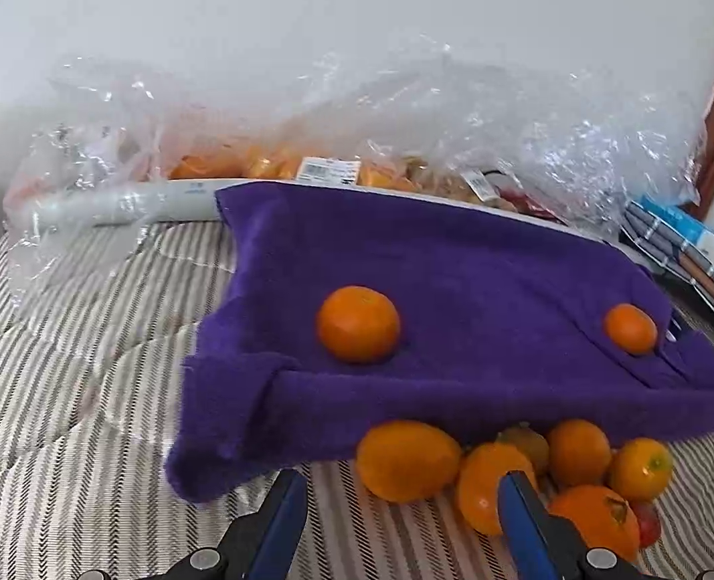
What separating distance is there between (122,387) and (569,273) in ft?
1.15

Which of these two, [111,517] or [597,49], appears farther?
[597,49]

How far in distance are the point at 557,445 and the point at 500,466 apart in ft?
0.14

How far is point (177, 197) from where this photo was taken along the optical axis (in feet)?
1.00

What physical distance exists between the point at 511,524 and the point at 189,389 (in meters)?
0.10

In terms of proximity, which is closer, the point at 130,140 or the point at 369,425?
the point at 369,425

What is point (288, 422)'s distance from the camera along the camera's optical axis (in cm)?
14.2

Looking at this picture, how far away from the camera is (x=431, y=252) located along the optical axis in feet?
1.04

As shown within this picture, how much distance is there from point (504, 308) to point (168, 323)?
0.707 ft

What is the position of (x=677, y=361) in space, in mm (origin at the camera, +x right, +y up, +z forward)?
(248, -44, 246)

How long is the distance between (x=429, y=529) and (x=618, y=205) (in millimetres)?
406

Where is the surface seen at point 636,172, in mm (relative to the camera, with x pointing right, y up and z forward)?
(291, 144, 359)

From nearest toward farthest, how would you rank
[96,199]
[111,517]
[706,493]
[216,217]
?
[111,517] < [706,493] < [96,199] < [216,217]

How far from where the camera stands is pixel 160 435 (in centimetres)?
15.5

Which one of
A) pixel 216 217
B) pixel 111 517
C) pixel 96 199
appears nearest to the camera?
pixel 111 517

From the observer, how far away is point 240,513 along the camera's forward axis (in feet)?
0.43

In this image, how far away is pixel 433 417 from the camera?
0.502 ft

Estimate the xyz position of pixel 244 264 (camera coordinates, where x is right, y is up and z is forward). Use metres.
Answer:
(-0.058, 0.015, 0.209)

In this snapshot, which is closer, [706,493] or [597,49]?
[706,493]

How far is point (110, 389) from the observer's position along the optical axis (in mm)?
171

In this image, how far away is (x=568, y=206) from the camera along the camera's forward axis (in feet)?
1.29

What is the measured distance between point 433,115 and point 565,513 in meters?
0.42

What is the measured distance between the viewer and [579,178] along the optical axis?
40.1 centimetres
